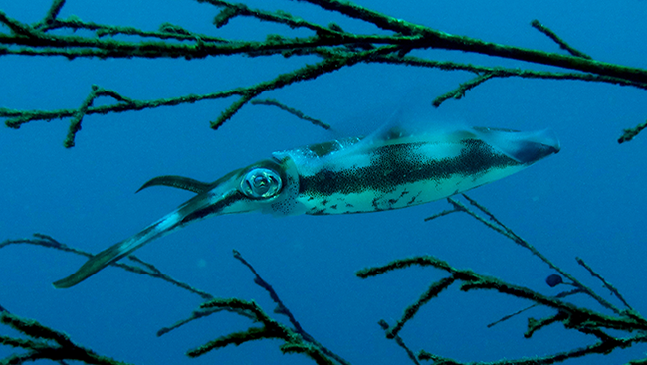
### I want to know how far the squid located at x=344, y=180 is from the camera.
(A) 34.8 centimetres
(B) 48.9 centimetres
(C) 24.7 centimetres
C

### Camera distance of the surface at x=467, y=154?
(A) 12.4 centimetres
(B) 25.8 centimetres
B

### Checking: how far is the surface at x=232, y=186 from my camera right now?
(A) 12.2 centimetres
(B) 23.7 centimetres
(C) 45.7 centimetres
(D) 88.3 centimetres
B

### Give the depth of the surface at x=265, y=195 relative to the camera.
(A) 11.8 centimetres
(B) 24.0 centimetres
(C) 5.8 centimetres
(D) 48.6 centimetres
B

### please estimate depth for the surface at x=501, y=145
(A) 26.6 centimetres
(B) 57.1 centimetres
A

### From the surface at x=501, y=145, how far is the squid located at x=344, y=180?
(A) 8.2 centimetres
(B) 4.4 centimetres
A

